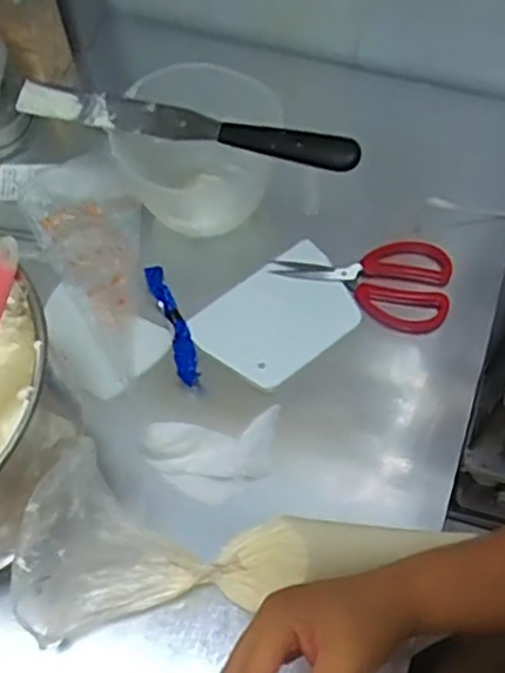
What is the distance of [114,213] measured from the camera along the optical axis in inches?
28.62

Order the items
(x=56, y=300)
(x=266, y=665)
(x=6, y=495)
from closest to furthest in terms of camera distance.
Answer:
(x=266, y=665) < (x=6, y=495) < (x=56, y=300)

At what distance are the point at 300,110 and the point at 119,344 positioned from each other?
45.7cm

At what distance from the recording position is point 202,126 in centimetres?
67.6

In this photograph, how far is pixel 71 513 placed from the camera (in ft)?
1.52

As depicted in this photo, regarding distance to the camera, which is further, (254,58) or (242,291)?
(254,58)

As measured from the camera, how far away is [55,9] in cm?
83.6

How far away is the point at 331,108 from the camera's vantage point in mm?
931

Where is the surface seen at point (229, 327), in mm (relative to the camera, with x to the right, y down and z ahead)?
(-20, -8, 658)

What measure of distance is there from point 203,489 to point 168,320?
0.17 metres

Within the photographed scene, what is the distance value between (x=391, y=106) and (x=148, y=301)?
1.317ft

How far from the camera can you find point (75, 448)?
19.58 inches

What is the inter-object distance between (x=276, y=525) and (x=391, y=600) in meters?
0.14

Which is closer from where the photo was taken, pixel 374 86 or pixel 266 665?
pixel 266 665

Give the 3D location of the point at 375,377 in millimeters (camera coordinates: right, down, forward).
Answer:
(240, 81, 1407)

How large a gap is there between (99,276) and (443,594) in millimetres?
412

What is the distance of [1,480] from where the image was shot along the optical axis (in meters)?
0.44

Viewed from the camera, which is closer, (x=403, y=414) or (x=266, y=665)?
(x=266, y=665)

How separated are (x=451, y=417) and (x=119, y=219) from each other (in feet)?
3.10

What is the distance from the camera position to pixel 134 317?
0.68 metres

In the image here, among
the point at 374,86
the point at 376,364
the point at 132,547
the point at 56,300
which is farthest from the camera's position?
the point at 376,364

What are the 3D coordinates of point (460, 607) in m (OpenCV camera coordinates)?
(0.119, 0.155, 0.396)

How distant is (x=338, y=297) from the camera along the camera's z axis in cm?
68.9
